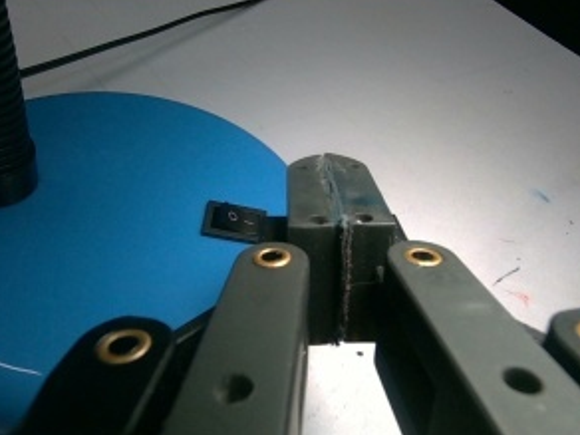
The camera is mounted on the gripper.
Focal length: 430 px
Input: Could you check if the spot at [481, 265] is closer to the camera than 51 centimeters?
Output: yes
Input: the spot at [132, 145] further from lens than the spot at [74, 416]
Output: yes
Input: Camera-to-spot at [565, 144] range? Roughly is fine.
Output: 32 centimeters
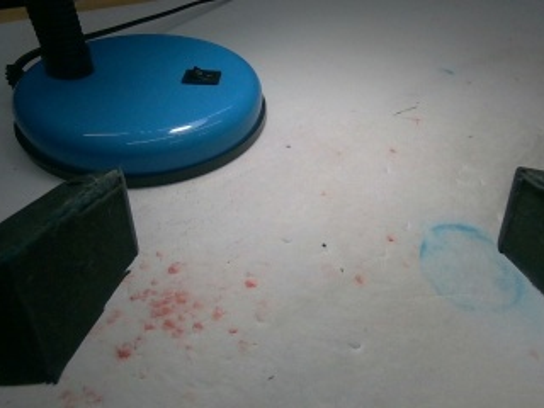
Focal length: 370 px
Input: Could you check if the spot at [269, 238] is closer to the camera than 40 centimeters?
Output: yes
Input: the spot at [339, 124] further from lens than the spot at [381, 289]
Output: yes
Input: Camera-to-spot at [232, 221] range? Roughly is fine.
Output: 18 centimeters
